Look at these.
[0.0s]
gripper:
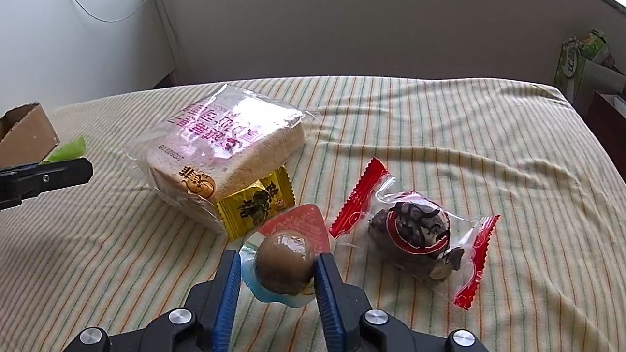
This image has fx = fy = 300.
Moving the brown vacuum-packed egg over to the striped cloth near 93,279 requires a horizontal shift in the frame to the left.
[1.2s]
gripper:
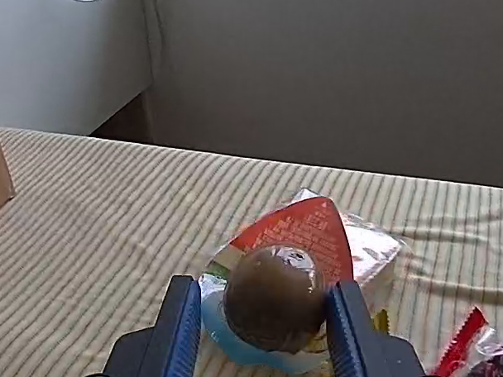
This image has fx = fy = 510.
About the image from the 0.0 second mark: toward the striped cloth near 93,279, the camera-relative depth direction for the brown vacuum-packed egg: farther
